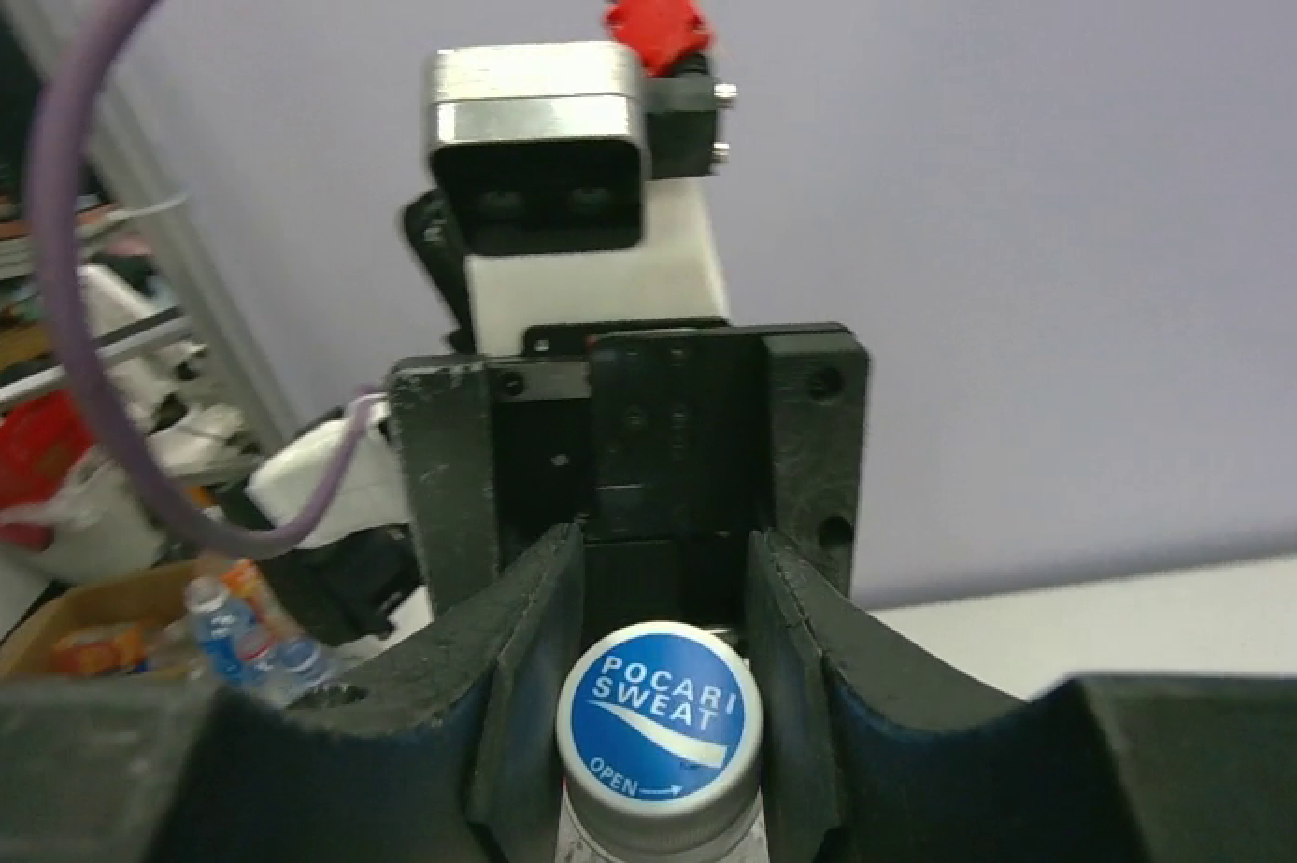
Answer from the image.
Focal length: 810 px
[request] Before I pick it up, is the blue label located at (660, 701) wider than 2 inches? Yes or no?
[reply] No
